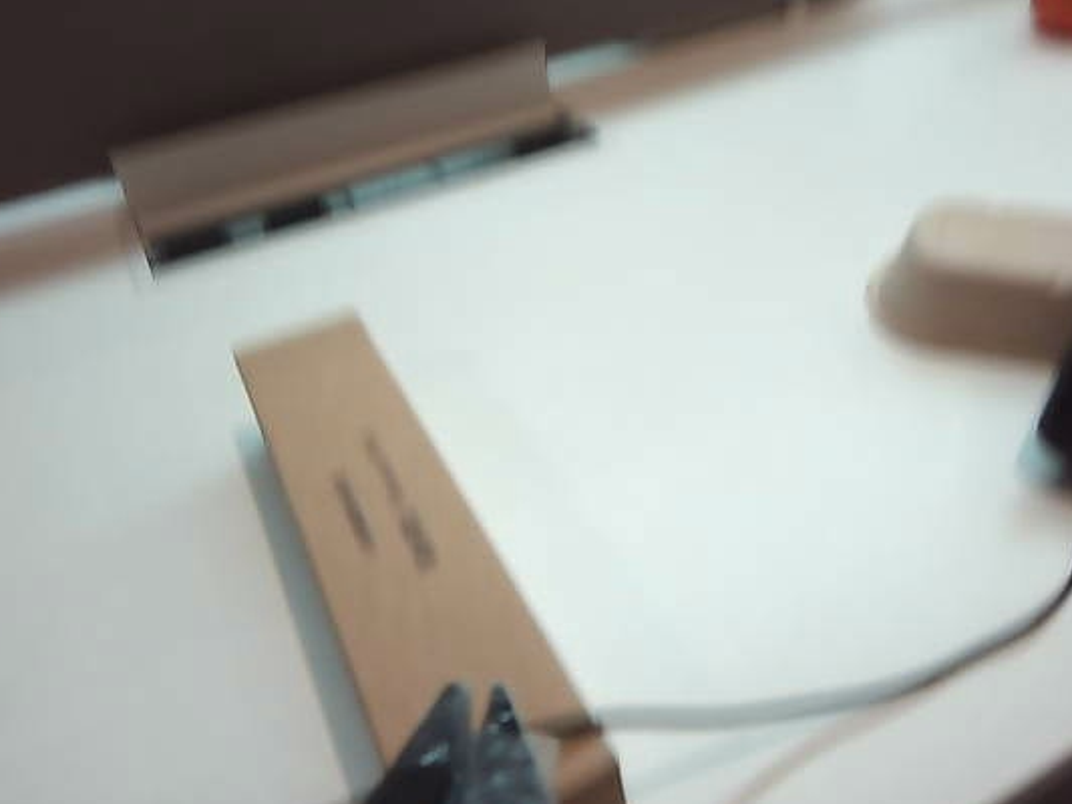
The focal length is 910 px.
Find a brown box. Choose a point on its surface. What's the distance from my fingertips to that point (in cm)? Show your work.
Where the fingertips would meet: pixel (474, 718), depth ≈ 9.5 cm
Brown box: pixel (429, 612), depth ≈ 33.3 cm
Forward = object depth − fingertip depth = 33.3 − 9.5 = 23.8 cm
Right of the fingertips ≈ -4.0 cm
Down from the fingertips ≈ 5.7 cm
Straight-line distance = √(forward² + right² + down²) = √(23.8² + (-4.0)² + 5.7²) = 24.8 cm
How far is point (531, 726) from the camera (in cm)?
29.4
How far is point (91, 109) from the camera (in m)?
0.69
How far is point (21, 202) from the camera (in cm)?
71.1
